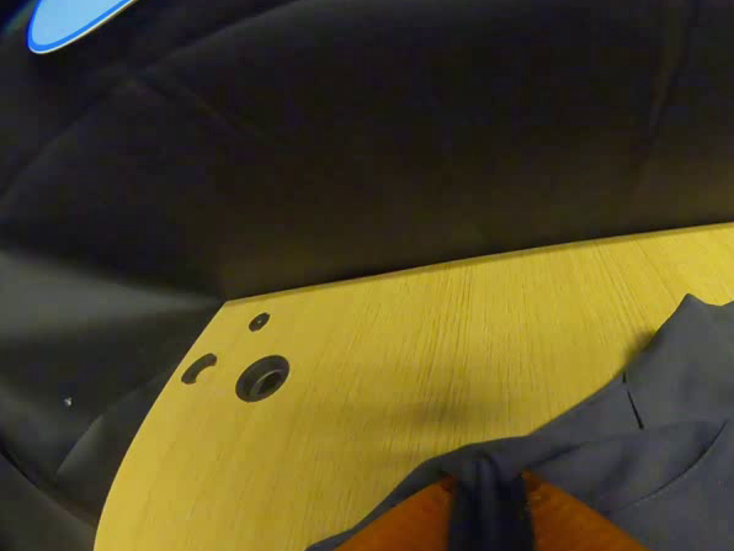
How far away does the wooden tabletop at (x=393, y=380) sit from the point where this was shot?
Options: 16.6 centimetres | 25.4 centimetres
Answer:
25.4 centimetres
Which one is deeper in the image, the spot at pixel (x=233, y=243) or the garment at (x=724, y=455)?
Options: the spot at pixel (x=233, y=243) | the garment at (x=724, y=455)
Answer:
the spot at pixel (x=233, y=243)
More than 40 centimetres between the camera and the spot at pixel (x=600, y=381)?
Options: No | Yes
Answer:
No
